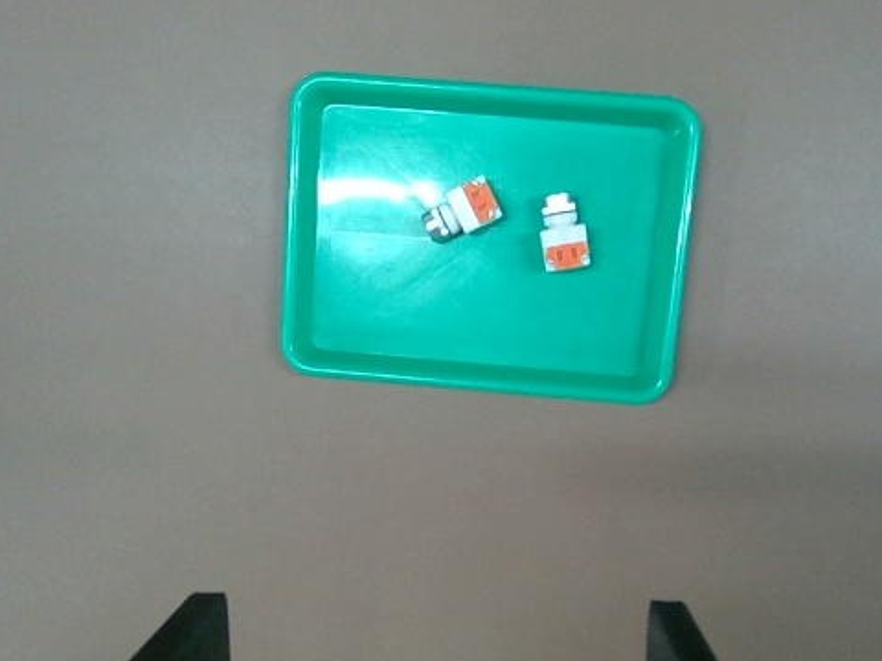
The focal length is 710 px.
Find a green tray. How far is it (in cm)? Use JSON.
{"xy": [386, 302], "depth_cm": 63.2}
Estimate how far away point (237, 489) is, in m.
0.664
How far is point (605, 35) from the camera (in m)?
0.589
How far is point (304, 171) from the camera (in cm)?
60.2
